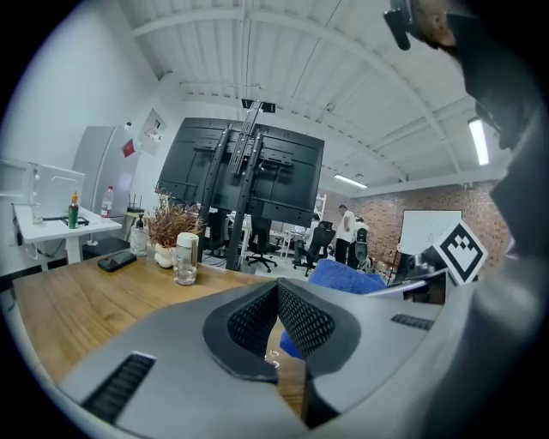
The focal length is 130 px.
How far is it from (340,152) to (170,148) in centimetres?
309.6

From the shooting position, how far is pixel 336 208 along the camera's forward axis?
12.602 ft

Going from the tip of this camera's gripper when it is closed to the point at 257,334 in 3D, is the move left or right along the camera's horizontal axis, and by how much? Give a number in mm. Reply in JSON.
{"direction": "left", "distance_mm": 20}

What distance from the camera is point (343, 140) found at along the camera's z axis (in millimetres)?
2095

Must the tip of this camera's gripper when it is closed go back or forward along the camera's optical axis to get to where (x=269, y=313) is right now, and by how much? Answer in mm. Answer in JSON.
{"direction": "back", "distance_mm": 26}

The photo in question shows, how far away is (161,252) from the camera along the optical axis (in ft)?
1.204

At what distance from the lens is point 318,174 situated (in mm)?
842

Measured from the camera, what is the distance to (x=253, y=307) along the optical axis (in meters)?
0.069

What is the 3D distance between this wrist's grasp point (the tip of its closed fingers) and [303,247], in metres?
2.669

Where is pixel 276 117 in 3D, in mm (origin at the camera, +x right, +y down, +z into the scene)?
(23, -1843, 2043)

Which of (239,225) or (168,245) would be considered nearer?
(168,245)

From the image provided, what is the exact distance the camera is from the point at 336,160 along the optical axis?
299.0cm

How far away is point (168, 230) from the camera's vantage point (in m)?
0.359

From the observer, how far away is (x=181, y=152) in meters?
0.775

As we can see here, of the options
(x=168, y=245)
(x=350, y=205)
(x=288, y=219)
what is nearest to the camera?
(x=168, y=245)

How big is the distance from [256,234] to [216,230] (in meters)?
0.705

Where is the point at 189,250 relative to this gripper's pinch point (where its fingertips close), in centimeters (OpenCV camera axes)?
(-26.3, 4.7, 22.3)

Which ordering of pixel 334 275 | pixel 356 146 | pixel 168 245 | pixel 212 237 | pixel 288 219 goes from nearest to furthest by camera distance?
1. pixel 334 275
2. pixel 168 245
3. pixel 288 219
4. pixel 212 237
5. pixel 356 146

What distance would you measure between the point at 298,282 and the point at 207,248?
1.973m

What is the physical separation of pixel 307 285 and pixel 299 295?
0.021 meters

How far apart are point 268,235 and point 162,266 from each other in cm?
186.8

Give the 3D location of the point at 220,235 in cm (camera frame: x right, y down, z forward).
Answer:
(-80.8, 26.8, 178.3)

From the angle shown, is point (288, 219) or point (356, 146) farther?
point (356, 146)

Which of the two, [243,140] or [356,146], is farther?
[356,146]

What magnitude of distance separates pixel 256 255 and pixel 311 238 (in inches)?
45.31

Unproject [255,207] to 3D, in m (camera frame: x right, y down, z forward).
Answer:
(-0.124, -0.062, 0.784)

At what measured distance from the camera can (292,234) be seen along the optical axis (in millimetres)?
2976
